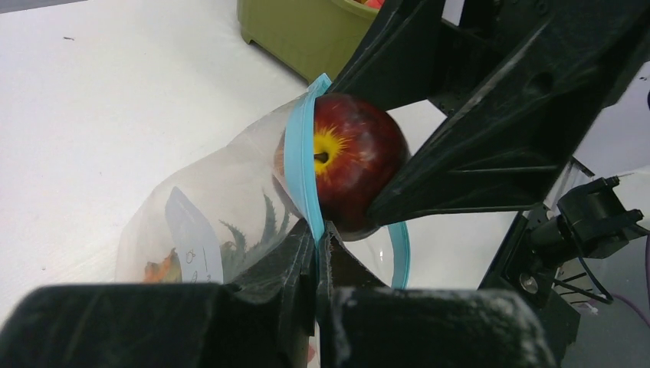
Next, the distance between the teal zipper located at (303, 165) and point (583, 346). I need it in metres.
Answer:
0.526 metres
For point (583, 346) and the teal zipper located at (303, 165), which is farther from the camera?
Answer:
Point (583, 346)
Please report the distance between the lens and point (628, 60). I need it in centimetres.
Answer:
11.0 centimetres
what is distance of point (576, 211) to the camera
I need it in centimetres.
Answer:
43.8 centimetres
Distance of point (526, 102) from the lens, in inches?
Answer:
4.7 inches
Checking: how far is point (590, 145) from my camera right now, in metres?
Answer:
0.671 metres
